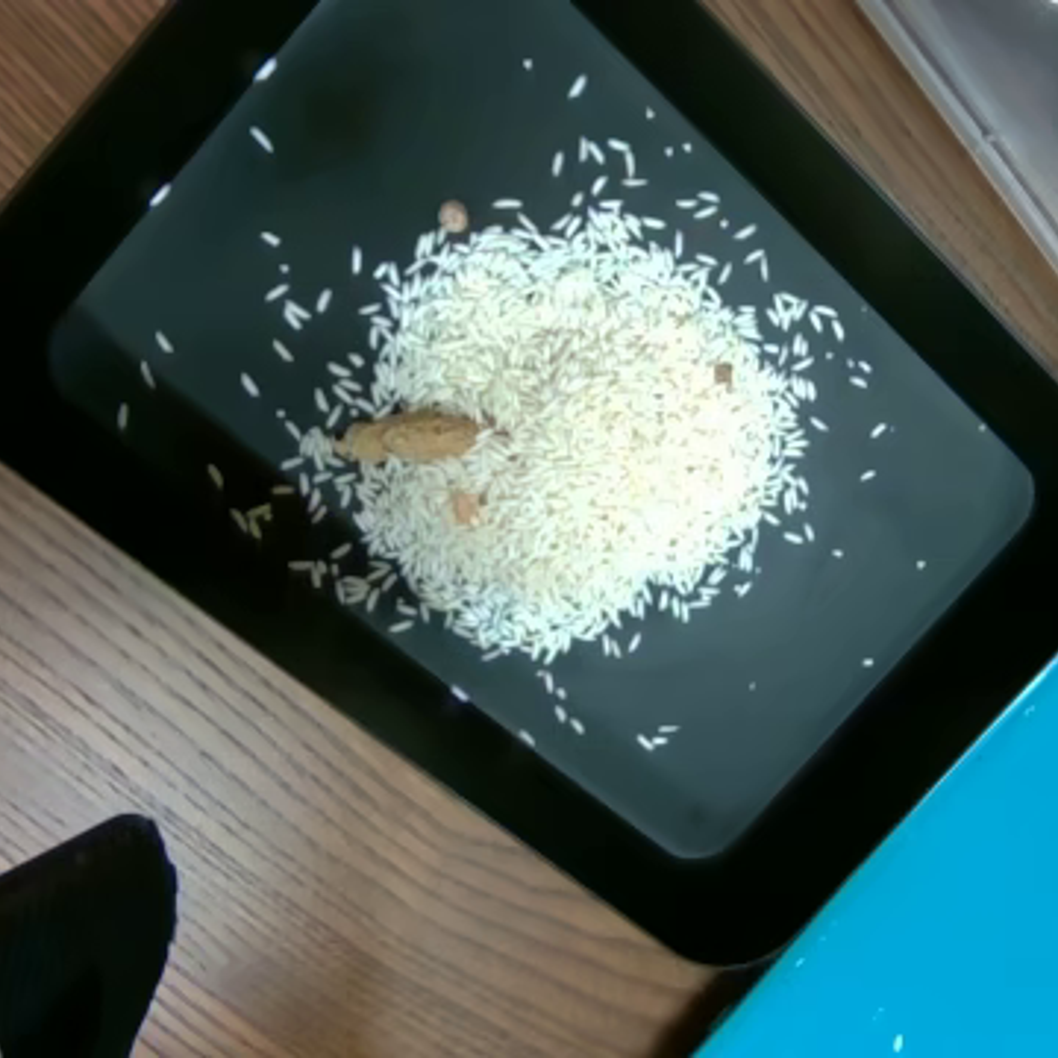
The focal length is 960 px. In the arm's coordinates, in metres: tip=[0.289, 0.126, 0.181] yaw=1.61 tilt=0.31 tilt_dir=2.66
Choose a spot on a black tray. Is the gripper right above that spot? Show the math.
Black tray: pixel (718, 827)
Going straight down, the gripper lands at: (527, 531)
Gap right in the image ≈ 0.059 m
Gap up in the image ≈ -0.098 m
Image right, in the arm's axes = (cos(yaw), sin(yaw)) = (cos(1.61), sin(1.61)) = (-0.039, 0.999)
Image up, in the arm's axes = (-sin(yaw), cos(yaw)) = (-0.999, -0.039)
Move = gap right · image right + gap up · image up = 0.059 · (-0.039, 0.999) + (-0.098) · (-0.999, -0.039) = (0.096, 0.063) m
New position = tip + move = (0.289, 0.126) + (0.096, 0.063) = (0.385, 0.189) m
Distance to move = √(0.096² + 0.063²) = 0.115 m
Lined up (within 0.02 m)? 0.115 ≥ 0.02, so no
